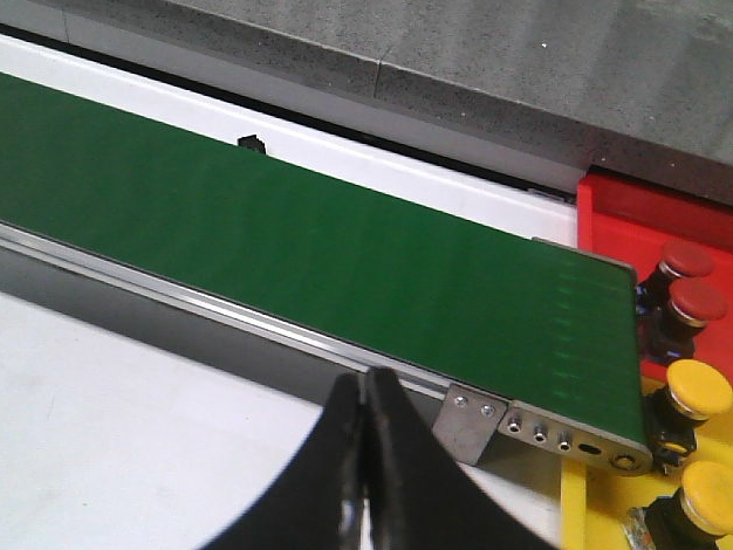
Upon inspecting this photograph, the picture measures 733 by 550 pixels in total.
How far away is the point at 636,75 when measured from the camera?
624 mm

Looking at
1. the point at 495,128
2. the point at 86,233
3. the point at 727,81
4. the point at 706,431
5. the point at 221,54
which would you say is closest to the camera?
the point at 86,233

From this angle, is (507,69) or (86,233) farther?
(507,69)

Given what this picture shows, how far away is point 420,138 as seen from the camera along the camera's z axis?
599mm

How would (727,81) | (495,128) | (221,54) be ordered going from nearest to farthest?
(495,128) → (221,54) → (727,81)

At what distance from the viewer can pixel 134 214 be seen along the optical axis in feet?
1.231

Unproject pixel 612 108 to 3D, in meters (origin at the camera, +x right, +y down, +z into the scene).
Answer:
(0.235, -0.159, 0.553)

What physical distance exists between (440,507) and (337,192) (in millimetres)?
369

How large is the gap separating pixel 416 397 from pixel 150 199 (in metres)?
0.219

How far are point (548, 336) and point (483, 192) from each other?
0.256 metres

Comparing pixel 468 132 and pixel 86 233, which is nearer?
pixel 86 233

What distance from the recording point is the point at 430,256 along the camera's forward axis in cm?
39.5

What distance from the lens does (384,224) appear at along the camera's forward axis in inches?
16.20

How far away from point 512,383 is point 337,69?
365 millimetres

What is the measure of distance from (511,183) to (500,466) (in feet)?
1.069

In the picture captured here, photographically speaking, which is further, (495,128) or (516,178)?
(516,178)

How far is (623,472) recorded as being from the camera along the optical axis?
32.5 centimetres

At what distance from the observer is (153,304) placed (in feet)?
1.177

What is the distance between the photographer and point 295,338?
1.123 feet

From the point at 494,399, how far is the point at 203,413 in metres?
0.178

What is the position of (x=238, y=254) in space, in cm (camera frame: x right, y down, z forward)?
(-8.2, -1.3, 36.6)

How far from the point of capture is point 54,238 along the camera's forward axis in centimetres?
35.0

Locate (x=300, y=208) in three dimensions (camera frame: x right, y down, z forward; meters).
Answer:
(-0.047, -0.047, 0.407)
